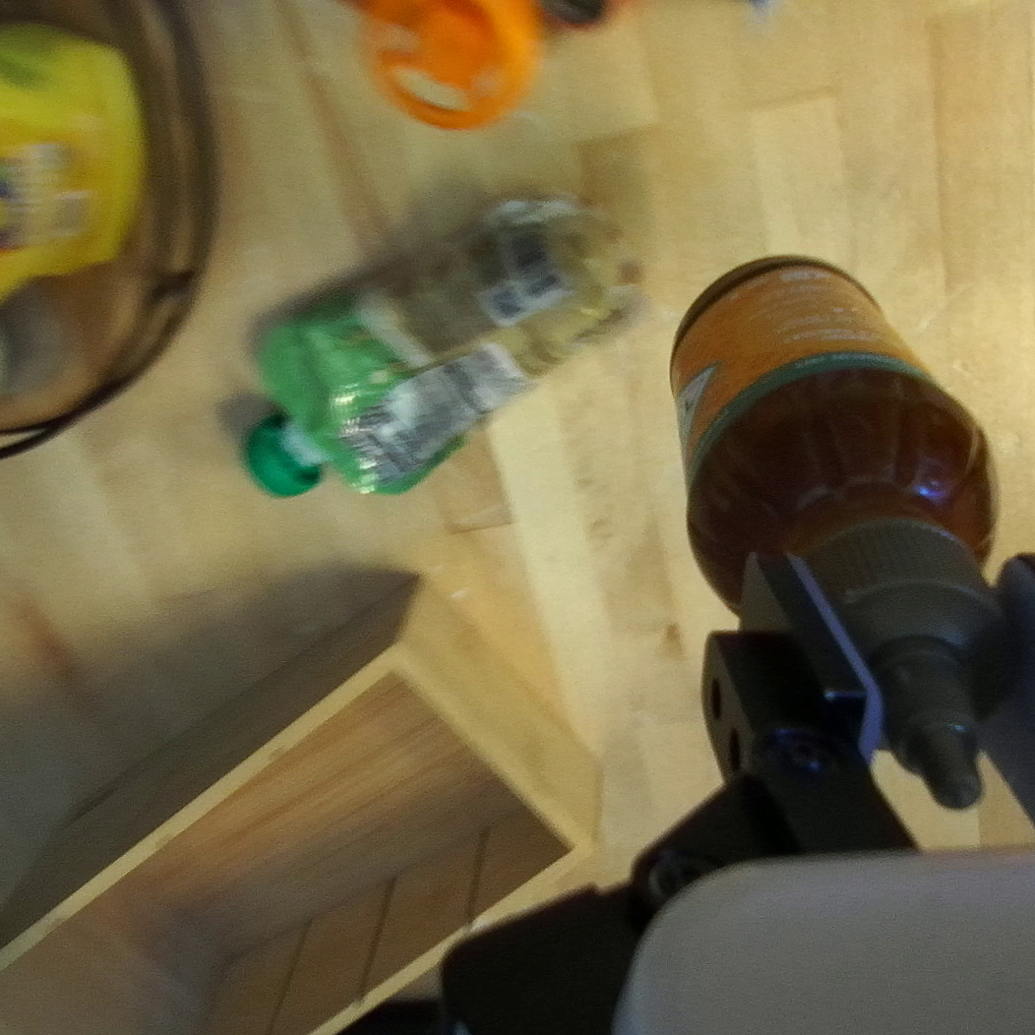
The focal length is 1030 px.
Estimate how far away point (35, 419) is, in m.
0.395
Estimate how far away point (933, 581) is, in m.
0.146
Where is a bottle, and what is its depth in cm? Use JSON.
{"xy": [395, 363], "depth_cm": 37.4}
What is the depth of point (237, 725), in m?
0.446
